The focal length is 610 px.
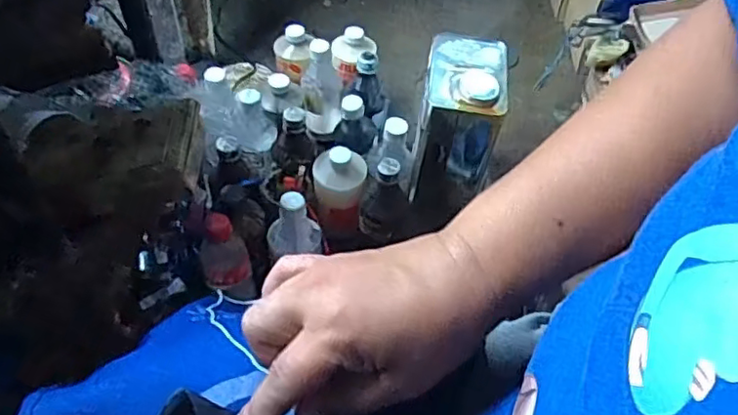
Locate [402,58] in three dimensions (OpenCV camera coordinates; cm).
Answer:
(6.8, -30.2, 123.2)

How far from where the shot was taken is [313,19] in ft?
4.10

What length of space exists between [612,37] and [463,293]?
0.85m

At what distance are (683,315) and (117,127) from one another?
0.55 meters

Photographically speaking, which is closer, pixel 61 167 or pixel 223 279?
pixel 61 167

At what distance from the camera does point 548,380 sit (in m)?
0.23

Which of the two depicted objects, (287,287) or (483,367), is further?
(483,367)

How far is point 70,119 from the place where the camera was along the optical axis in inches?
24.58

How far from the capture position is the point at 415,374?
283 millimetres

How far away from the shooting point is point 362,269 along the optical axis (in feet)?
0.95

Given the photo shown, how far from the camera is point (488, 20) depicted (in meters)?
1.32

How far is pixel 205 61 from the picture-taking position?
1125 millimetres

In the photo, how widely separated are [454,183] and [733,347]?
2.707 ft

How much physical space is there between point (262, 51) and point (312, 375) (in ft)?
3.50

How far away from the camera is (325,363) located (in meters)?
0.27

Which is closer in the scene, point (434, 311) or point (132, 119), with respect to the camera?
point (434, 311)

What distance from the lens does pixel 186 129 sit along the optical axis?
58.9cm

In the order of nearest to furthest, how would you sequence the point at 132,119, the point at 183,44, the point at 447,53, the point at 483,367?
the point at 483,367 < the point at 132,119 < the point at 447,53 < the point at 183,44

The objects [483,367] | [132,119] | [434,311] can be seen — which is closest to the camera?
[434,311]

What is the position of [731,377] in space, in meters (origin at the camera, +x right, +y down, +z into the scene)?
(0.084, 0.039, 0.139)

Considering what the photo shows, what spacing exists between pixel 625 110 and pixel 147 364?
0.30 meters

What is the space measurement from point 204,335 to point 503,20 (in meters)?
1.13

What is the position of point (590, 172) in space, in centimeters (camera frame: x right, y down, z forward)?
(10.5, -1.7, 28.8)
